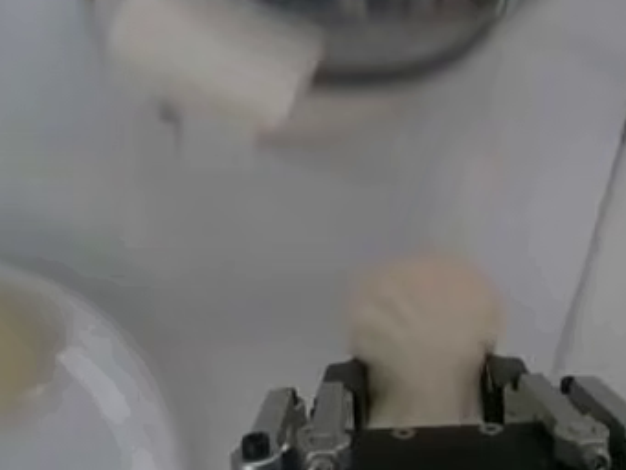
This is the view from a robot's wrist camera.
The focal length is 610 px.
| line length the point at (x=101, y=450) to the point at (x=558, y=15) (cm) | 53.1 |
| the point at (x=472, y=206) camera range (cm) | 51.8 |
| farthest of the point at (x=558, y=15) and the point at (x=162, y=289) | point at (x=558, y=15) |
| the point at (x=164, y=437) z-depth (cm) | 41.8 |
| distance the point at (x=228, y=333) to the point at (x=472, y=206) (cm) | 23.2 |
